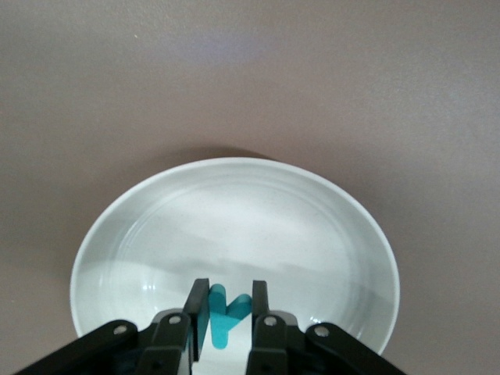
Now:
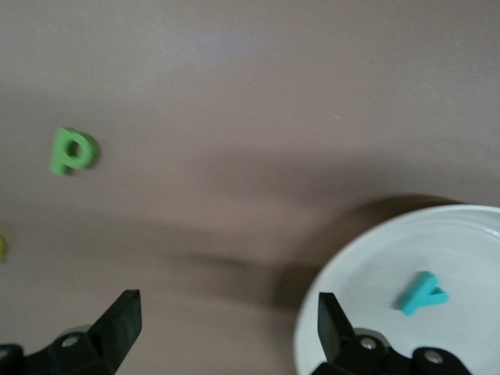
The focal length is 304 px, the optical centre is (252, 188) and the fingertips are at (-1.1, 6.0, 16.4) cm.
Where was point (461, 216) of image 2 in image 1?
[260, 173]
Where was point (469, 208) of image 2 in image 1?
[272, 164]
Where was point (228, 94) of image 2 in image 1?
out of view
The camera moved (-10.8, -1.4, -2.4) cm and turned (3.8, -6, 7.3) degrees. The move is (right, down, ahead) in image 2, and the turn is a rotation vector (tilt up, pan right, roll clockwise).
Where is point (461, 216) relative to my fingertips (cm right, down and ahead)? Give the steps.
Match in image 1: (260, 173)
Lens distortion: small
Corrected for the turn = (260, 173) rotated by (-3.8, 6, -7.3) degrees = (291, 190)
Disparity in x = 291 - 461 = -170 px
Pixels from centre = 291 - 252 = 39 px
Depth = (focal length · move right - pixels from centre · move ahead) / disparity = (304 · (-10.8) - 39 · (-2.4)) / (-170) = (-3283.2 - (-93.6)) / (-170) = -3189.6 / (-170) = 18.8 cm
Right of the camera ≈ 13.1 cm
Down from the camera ≈ 1.8 cm
Offset = (right, down, depth) - fingertips = (13.1, 1.8, 18.8) - (-1.1, 6.0, 16.4) = (14.2, -4.2, 2.4) cm
Between the fingers? no
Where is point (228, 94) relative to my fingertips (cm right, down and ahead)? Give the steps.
Match in image 1: out of view, so can't triangulate
Depth by eye ≈ 19.3 cm
Right of the camera = (x - centre x) · depth / focal length = (228 - 252) · 19.3 / 304 = -1.5 cm
Down from the camera = (y - centre y) · depth / focal length = (94 - 188) · 19.3 / 304 = -6.0 cm
Offset = (right, down, depth) - fingertips = (-1.5, -6.0, 19.3) - (-1.1, 6.0, 16.4) = (-0.4, -12.0, 2.9) cm
Between the fingers? no
